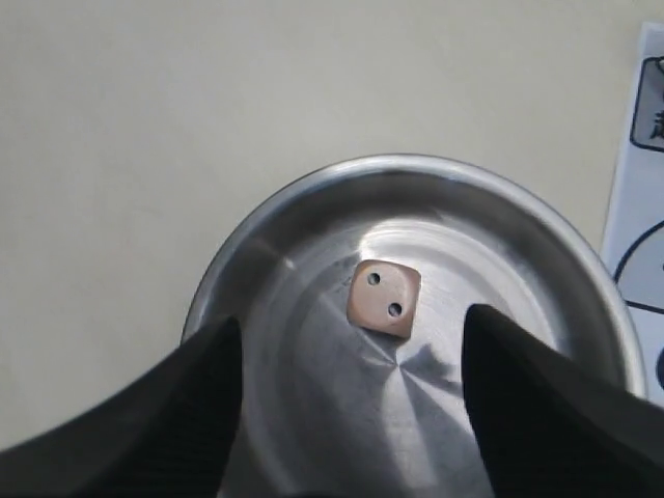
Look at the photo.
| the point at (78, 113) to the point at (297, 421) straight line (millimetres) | 214 |
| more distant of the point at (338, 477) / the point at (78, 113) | point at (78, 113) |
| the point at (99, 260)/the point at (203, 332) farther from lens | point at (99, 260) |
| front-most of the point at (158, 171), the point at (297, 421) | point at (297, 421) |
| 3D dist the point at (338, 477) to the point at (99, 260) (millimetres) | 166 |
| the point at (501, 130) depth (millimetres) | 264 |
